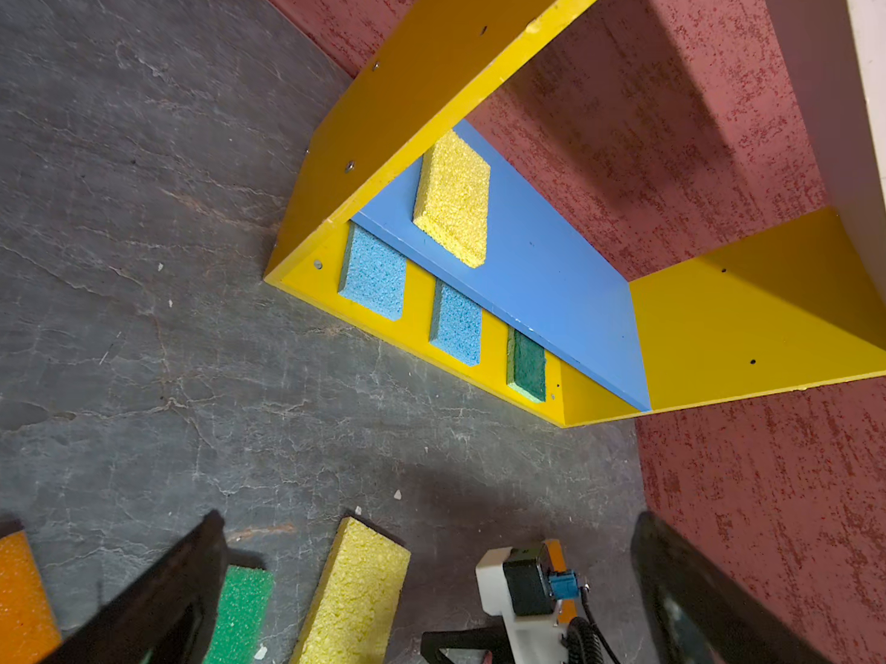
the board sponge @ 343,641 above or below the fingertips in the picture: below
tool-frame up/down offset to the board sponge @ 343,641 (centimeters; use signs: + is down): 27.9
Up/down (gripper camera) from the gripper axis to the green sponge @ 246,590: down
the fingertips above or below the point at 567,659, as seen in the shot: above
